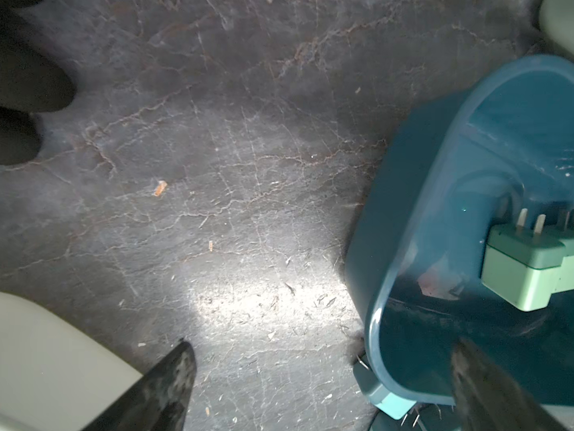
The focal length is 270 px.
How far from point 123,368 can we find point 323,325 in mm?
119

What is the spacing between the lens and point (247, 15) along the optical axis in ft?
0.442

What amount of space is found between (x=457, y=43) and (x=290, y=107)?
0.366 feet

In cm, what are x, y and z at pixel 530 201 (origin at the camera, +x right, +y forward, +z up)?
(19.4, 19.2, 1.1)

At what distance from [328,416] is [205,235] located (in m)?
0.170

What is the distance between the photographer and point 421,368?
0.151m

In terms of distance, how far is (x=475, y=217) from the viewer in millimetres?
187

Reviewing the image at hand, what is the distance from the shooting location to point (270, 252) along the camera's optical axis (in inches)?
6.66

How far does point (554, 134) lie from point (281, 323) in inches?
8.13

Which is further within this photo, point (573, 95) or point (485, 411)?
point (573, 95)

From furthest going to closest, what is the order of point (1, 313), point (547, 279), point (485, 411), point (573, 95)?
point (547, 279) → point (1, 313) → point (573, 95) → point (485, 411)

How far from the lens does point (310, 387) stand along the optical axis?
0.203m

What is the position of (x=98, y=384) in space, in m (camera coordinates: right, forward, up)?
(-0.087, 0.140, -0.075)

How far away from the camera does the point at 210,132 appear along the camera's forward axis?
14.6 cm

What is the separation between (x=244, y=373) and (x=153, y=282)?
3.34 inches

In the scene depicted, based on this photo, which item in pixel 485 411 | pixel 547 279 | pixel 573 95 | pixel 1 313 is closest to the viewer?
pixel 485 411

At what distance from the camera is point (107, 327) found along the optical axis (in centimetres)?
16.5

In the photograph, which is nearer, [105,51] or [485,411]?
[485,411]

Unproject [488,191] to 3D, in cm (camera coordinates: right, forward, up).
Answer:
(15.0, 18.3, 1.7)

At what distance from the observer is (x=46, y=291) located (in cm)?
15.5

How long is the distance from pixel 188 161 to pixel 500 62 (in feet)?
0.664

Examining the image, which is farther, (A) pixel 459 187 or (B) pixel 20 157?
(A) pixel 459 187

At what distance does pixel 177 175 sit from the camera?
0.150m
